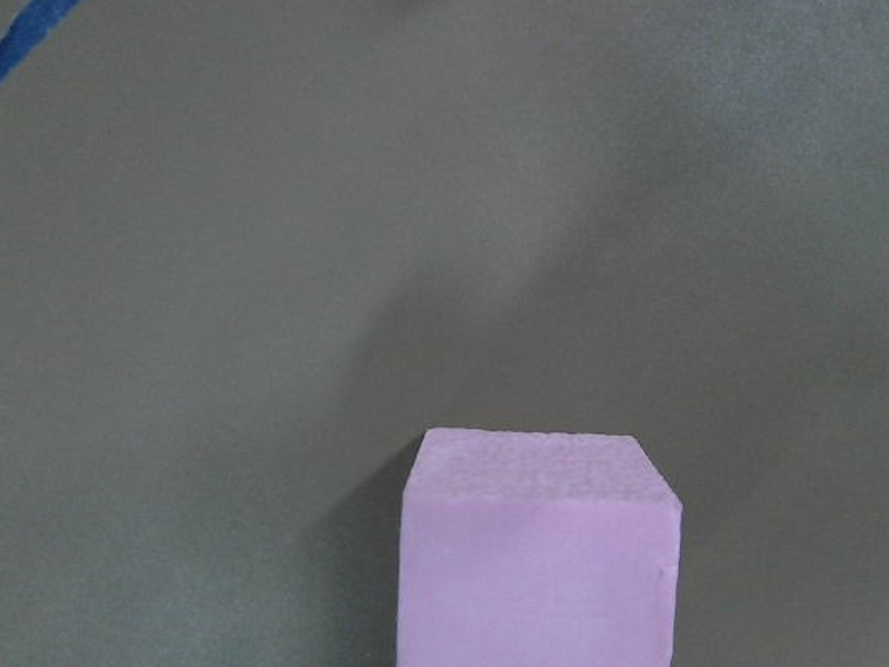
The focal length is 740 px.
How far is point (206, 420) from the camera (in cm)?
22.1
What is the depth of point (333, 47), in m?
0.215
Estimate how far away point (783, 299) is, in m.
0.221
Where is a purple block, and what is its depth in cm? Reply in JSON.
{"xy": [542, 536], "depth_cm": 16.2}
